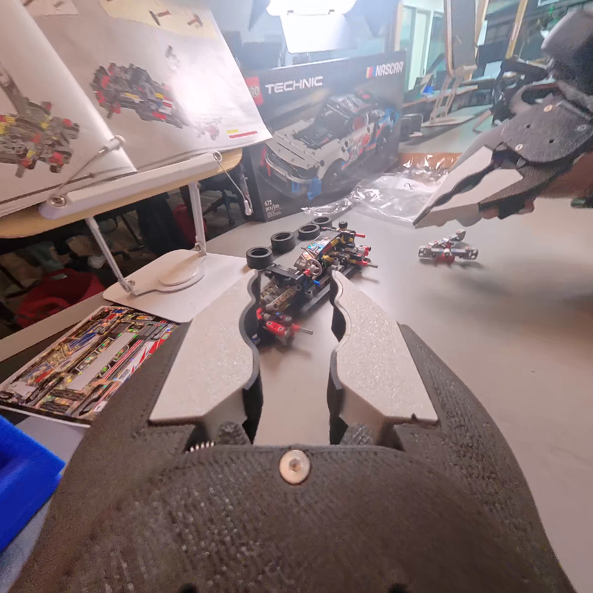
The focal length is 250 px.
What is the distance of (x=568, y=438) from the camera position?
0.17 m

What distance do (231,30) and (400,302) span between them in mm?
533

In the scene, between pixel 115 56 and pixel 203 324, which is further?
pixel 115 56

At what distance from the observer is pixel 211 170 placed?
1.163 ft

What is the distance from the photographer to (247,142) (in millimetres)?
398

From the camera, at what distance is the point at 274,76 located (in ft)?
1.47

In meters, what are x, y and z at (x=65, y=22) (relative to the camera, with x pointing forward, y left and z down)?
(0.250, 0.232, -0.275)

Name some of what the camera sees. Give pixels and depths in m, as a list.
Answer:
- blue bin [22, 475]: 0.156 m
- grey table [449, 352]: 0.238 m
- sticker sheet [86, 359]: 0.298 m
- instruction booklet [128, 80]: 0.282 m
- white book stand [179, 276]: 0.408 m

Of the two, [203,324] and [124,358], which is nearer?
[203,324]

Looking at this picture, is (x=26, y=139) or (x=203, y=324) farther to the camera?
(x=26, y=139)

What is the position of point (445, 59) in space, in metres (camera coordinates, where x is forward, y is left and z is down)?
(0.831, -0.499, -0.792)

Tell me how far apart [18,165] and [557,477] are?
47.0 centimetres

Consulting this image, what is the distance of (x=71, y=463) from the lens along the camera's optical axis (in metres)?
0.05

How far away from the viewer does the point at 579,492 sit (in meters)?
0.15

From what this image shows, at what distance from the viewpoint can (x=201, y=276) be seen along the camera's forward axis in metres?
0.41

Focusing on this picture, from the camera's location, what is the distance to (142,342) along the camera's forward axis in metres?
0.31

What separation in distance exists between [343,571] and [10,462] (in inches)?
9.15

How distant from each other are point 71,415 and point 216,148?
1.174 ft
